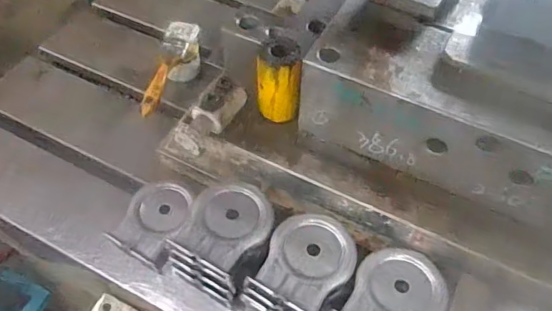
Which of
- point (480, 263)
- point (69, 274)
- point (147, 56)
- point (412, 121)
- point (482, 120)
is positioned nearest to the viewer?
point (482, 120)

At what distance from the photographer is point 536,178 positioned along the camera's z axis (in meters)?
0.455

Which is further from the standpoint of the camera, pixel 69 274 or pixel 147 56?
pixel 69 274

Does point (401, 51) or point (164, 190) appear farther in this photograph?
point (164, 190)

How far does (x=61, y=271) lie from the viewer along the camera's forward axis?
3.629 feet

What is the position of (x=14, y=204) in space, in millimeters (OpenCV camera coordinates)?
(-370, 69, 692)

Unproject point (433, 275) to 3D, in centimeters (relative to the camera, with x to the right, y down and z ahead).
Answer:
(17.6, 13.3, 54.4)

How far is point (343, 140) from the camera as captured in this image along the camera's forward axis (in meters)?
0.555

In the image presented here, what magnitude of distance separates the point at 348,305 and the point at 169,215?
0.920ft

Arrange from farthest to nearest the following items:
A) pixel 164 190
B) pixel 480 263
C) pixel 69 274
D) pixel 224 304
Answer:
pixel 69 274 → pixel 164 190 → pixel 224 304 → pixel 480 263

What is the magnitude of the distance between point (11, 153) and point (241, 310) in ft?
1.413

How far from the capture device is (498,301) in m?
0.536

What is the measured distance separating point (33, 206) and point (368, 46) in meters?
0.518

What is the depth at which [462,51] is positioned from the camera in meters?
0.494

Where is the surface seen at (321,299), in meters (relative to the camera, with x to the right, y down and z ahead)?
(0.049, 0.155, 0.529)

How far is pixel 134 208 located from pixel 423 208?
38.6 cm

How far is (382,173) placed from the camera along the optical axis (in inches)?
22.08

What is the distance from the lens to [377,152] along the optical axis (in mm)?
540

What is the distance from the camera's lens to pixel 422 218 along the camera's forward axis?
54.3 cm

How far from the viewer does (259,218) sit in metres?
0.593

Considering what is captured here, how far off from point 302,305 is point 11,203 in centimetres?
44.6

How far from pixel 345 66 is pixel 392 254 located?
22.3 cm

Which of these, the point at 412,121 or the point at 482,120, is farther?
the point at 412,121
